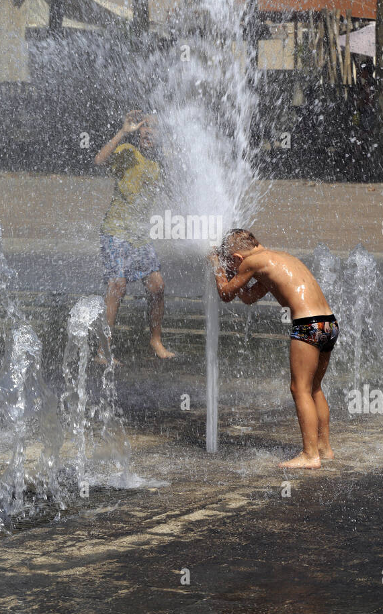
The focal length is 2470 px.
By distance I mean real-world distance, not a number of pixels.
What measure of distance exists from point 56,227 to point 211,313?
18.3m

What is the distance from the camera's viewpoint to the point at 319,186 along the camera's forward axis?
4294 cm

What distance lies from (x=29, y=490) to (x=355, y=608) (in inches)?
123

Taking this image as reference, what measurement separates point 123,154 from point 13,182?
27.2 m

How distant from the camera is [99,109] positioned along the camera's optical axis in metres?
55.5

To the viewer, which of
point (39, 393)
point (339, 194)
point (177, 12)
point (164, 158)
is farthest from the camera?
point (177, 12)

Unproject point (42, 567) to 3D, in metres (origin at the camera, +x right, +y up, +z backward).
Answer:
(-0.53, -0.93, -8.81)

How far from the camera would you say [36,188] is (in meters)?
41.6

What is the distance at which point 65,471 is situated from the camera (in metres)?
11.5

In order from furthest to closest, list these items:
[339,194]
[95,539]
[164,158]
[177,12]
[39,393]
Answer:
1. [177,12]
2. [339,194]
3. [164,158]
4. [39,393]
5. [95,539]

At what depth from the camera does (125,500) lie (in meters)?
10.5

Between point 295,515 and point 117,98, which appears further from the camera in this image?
point 117,98

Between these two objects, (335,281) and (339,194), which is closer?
(335,281)

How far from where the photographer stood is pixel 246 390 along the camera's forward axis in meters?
15.4

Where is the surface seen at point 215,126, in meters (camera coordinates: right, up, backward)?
(0.28, 2.10, -28.61)

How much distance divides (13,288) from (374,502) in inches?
469

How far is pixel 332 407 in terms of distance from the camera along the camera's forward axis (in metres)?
14.5

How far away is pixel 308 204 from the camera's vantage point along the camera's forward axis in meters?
37.1

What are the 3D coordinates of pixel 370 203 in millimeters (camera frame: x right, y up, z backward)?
(2716, 1569, -37389)

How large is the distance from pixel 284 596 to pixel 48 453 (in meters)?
3.37

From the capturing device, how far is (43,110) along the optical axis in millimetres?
56916

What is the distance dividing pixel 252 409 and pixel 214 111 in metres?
21.3

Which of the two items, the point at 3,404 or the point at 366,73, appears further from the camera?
the point at 366,73
